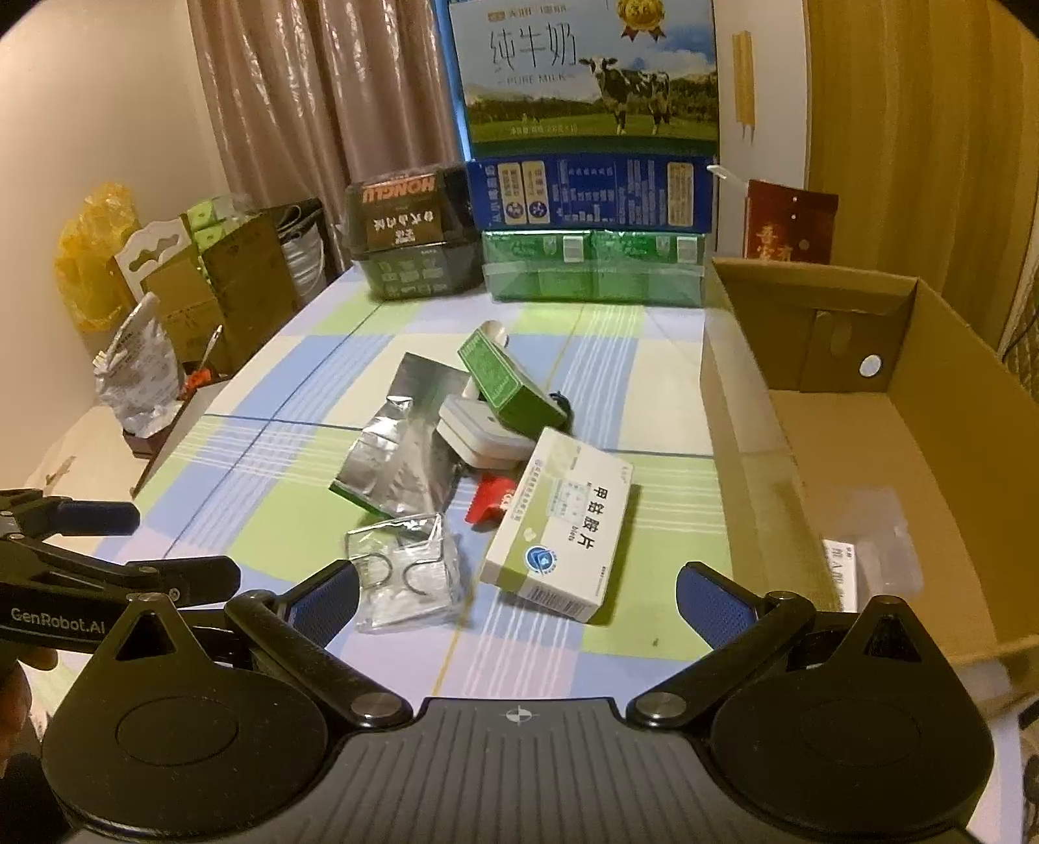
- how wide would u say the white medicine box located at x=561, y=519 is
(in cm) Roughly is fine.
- 7 cm.
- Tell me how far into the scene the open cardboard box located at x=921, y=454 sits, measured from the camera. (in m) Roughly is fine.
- 0.32 m.
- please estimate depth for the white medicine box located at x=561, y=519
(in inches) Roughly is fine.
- 12 in.
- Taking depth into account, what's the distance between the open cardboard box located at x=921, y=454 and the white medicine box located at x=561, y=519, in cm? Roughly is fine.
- 34 cm.
